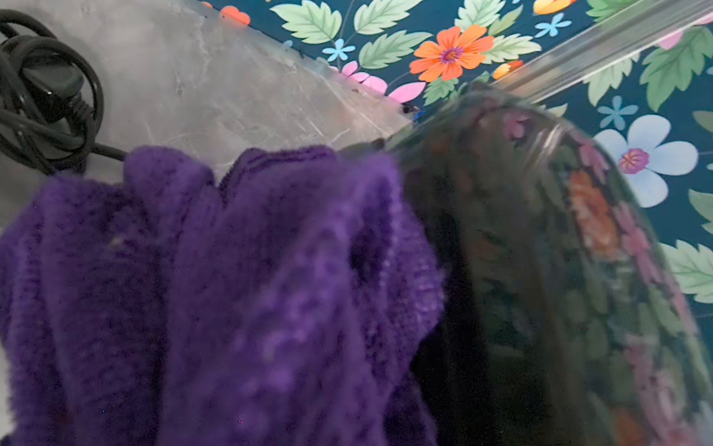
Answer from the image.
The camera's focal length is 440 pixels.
Seen from the camera, point 37,211 lies at a depth of 2.6 in.
From where the picture was taken, point 472,38 is about 20.5 in away.
Of point 207,30 and point 327,127, the camera is closer to point 207,30.
